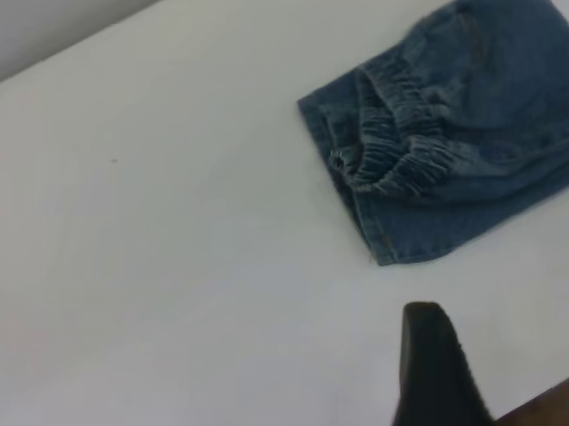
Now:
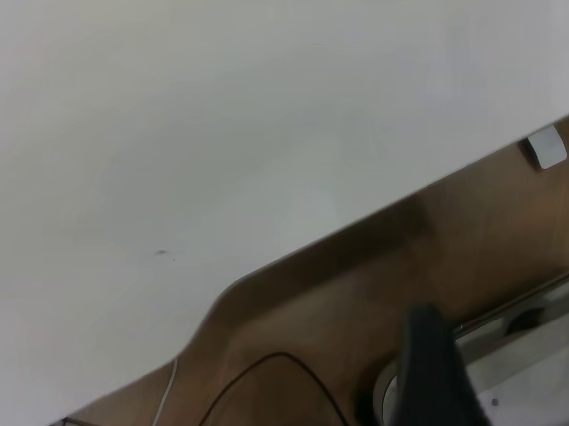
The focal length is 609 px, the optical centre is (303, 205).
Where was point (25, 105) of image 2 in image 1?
[221, 384]
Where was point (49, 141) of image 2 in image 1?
[238, 413]
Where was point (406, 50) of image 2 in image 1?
[495, 332]
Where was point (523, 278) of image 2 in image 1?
out of view
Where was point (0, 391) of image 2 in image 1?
out of view
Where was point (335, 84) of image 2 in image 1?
hidden
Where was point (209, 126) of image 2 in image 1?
[352, 398]
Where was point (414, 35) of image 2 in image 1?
[500, 320]
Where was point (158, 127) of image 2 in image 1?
[315, 399]
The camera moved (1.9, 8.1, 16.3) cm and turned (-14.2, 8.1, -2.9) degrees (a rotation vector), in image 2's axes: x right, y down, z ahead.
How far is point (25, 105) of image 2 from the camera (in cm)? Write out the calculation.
Same point in image 1: (221, 384)
Lens distortion: small
Corrected for the turn = (221, 384) rotated by (14.2, -8.1, 2.9) degrees = (131, 224)
Disparity in y = 224 - 105 = 119 px
Pixels from centre = 224 - 205 = 19 px
Depth = (focal length * move down - pixels from centre * move ahead) / disparity = (609 * 8.1 - 19 * 16.3) / 119 = (4932.9 - 309.7) / 119 = 4623.2 / 119 = 38.9 cm
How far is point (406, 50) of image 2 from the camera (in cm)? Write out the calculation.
Same point in image 1: (495, 332)
Lens distortion: small
Corrected for the turn = (495, 332) rotated by (14.2, -8.1, 2.9) degrees = (398, 184)
Disparity in y = 184 - 50 = 134 px
Pixels from centre = 184 - 205 = -21 px
Depth = (focal length * move down - pixels from centre * move ahead) / disparity = (609 * 8.1 - (-21) * 16.3) / 134 = (4932.9 - (-342.3)) / 134 = 5275.2 / 134 = 39.4 cm
